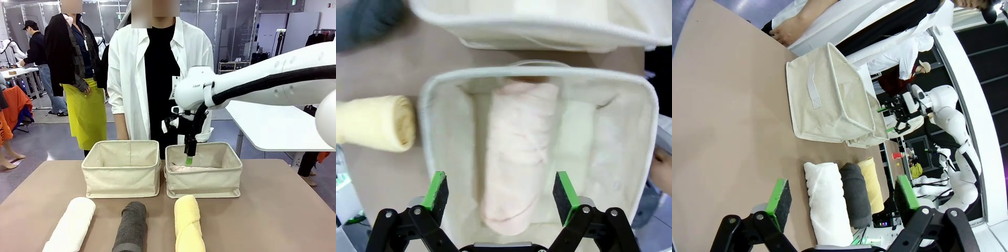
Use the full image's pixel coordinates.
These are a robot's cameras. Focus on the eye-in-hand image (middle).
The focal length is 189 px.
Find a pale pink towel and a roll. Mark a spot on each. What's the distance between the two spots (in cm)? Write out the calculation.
Pale pink towel: at (517, 157), depth ≈ 20.1 cm
Roll: at (500, 191), depth ≈ 22.3 cm
Difference in the image plane ≈ 4.9 cm
Depth difference = 22.3 - 20.1 = 2.2 cm
Straight-line distance = √(difference in the image plane² + depth difference²) = √(4.9² + 2.2²) = 5.4 cm
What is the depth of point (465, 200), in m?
0.255
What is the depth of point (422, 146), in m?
0.295
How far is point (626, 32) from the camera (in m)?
0.105
